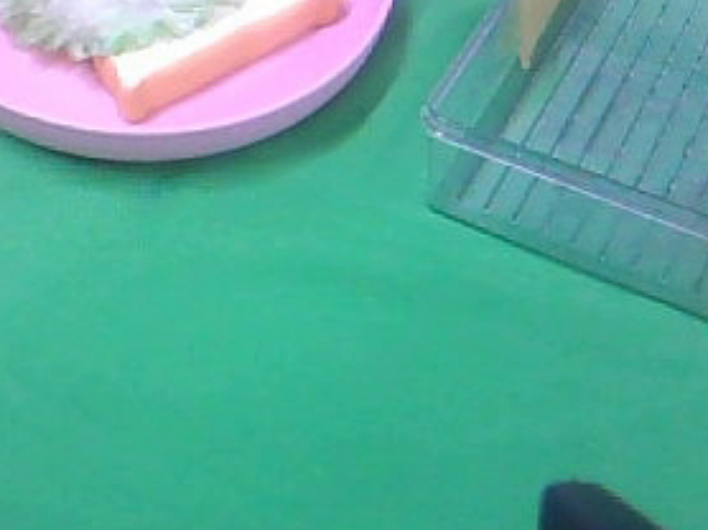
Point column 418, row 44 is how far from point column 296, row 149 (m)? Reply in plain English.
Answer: distance from point column 296, row 149 to point column 418, row 44 is roughly 0.081 m
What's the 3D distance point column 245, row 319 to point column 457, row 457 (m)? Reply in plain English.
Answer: Point column 457, row 457 lies at a distance from point column 245, row 319 of about 0.084 m.
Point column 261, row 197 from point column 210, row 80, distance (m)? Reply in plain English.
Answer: The real-world distance between point column 261, row 197 and point column 210, row 80 is approximately 0.061 m.
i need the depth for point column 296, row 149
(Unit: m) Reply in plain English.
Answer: Point column 296, row 149 sits 0.486 m from the camera.
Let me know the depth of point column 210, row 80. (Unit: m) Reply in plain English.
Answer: In camera coordinates, point column 210, row 80 has a depth of 0.499 m.
